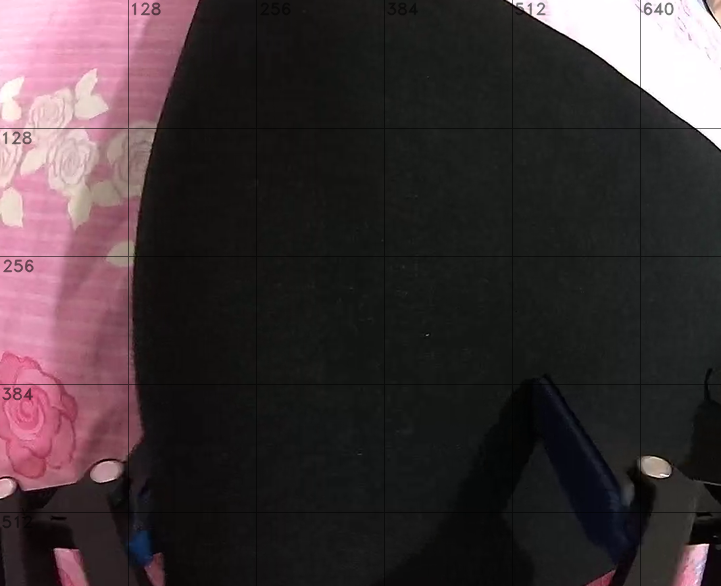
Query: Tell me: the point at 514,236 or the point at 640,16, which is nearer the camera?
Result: The point at 514,236.
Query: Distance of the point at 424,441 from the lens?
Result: 11.2 centimetres.
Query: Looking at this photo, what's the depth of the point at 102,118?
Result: 11.7 centimetres.
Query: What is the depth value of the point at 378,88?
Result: 12.2 centimetres.
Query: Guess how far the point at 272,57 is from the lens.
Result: 11.0 centimetres.
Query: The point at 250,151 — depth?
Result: 10.5 centimetres.
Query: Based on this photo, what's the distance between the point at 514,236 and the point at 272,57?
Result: 9.7 centimetres.
